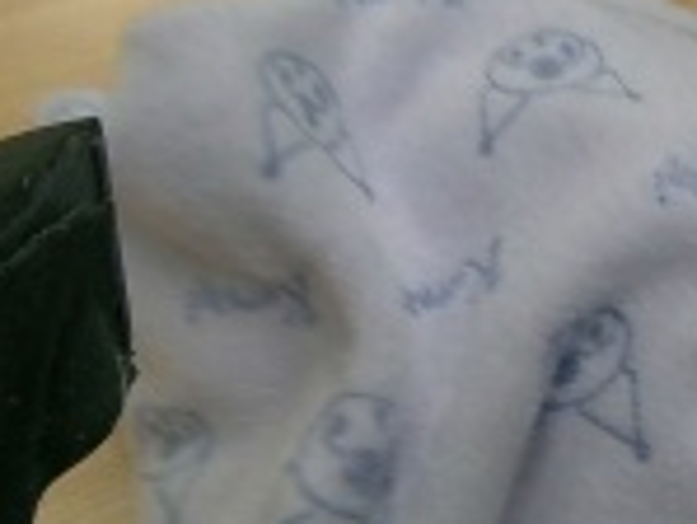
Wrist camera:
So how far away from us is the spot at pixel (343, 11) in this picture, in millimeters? 183 millimeters
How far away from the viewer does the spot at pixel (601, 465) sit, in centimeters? 14.6 centimeters
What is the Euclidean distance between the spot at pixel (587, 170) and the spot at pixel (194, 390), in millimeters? 75 millimeters
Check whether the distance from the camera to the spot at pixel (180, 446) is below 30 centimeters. Yes
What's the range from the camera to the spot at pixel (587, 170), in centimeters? 15.6 centimeters
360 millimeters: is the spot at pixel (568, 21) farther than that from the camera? No
